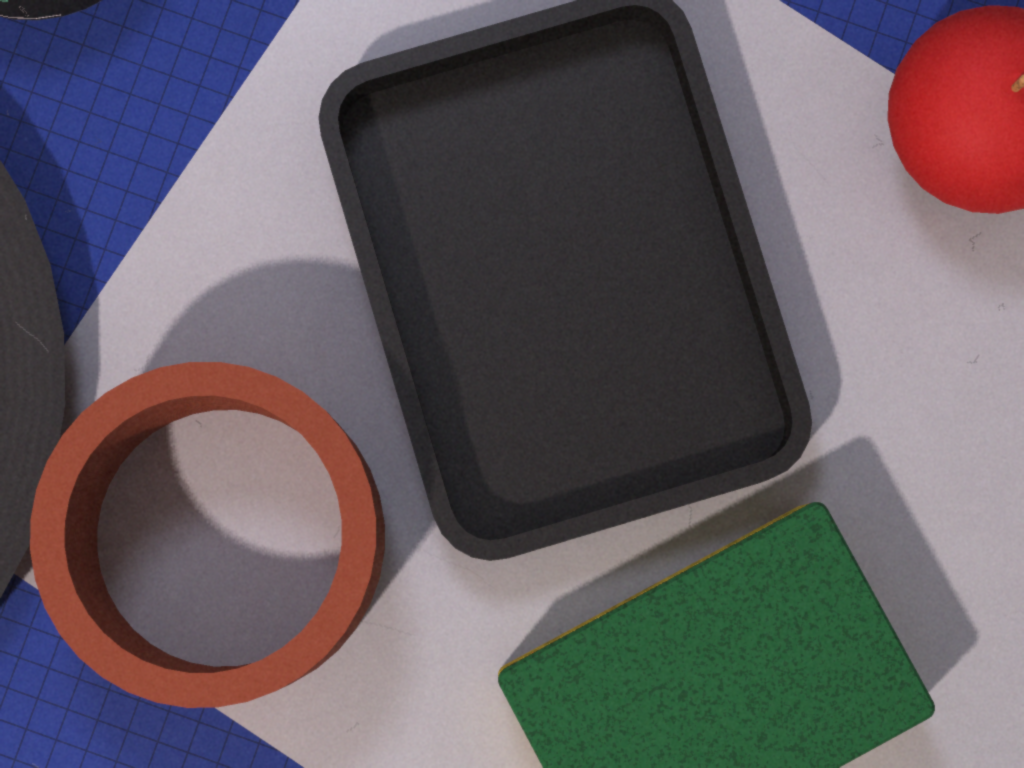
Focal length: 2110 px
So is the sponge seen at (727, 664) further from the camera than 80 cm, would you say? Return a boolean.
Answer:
False
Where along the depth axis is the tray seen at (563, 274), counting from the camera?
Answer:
63.0 cm
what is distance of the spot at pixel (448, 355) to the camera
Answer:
62.7 cm
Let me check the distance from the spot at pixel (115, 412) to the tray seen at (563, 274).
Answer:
14.0 cm
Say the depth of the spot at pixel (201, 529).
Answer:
62.5 cm
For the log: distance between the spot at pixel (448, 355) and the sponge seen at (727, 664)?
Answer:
12.3 cm
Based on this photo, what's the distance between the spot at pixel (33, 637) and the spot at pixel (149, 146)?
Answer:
15.1 cm
